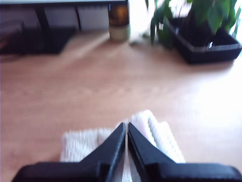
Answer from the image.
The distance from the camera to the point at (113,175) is 79 millimetres.
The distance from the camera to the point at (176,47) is 428 millimetres.
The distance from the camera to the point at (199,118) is 266 millimetres.
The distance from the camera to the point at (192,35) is 414 millimetres.
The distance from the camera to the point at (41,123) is 275 millimetres.
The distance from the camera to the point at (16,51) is 455 millimetres.
